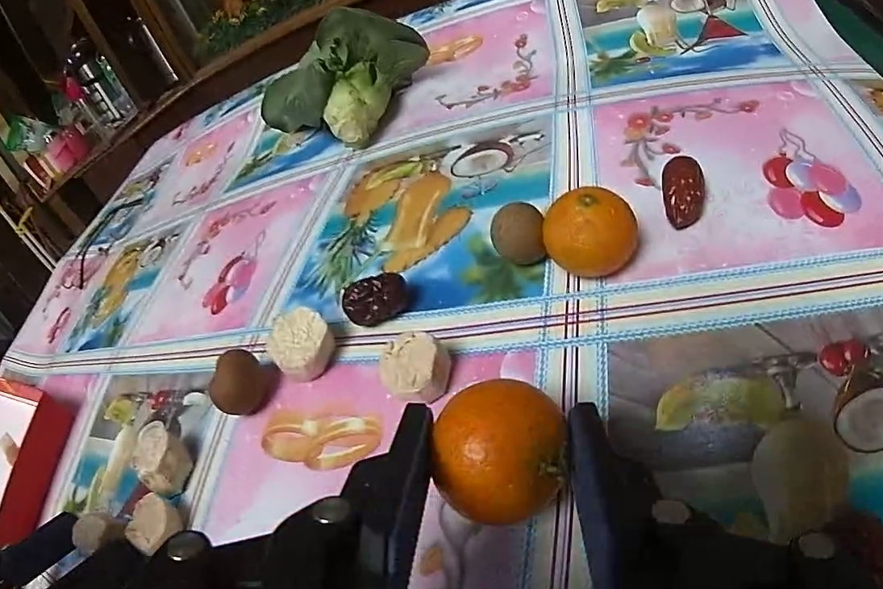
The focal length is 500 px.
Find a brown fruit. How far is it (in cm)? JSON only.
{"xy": [518, 223], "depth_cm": 17.3}
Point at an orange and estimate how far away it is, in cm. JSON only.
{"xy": [589, 226], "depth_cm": 15.4}
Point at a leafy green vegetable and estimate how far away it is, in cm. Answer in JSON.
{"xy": [361, 55], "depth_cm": 29.5}
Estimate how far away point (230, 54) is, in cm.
109.7
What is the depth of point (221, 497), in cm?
15.5
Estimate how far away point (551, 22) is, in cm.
31.0
